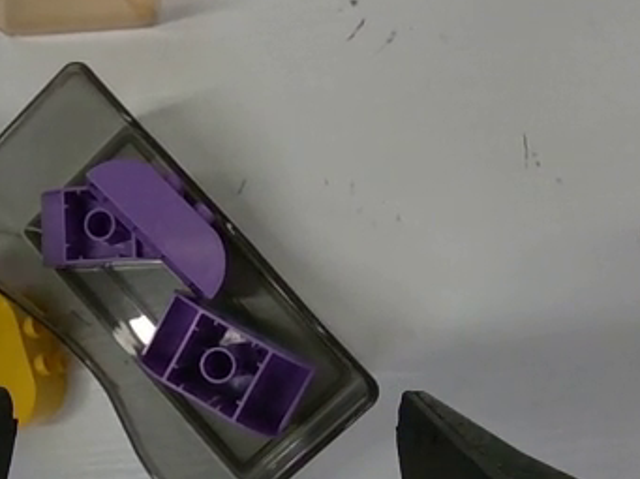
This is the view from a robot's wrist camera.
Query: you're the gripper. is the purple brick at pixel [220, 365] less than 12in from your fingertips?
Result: yes
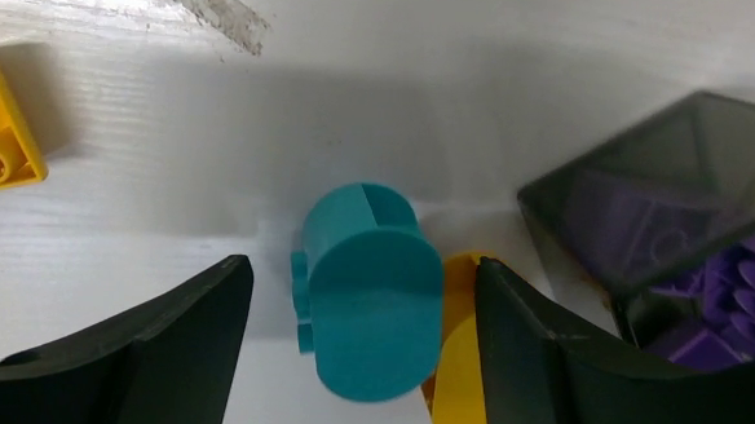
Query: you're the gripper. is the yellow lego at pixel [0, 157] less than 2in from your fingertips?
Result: no
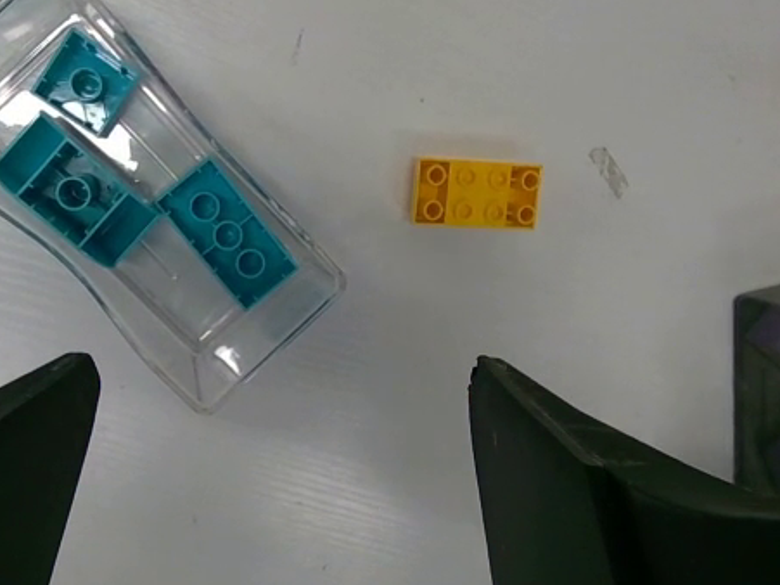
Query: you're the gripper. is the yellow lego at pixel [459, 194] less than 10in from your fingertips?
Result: yes
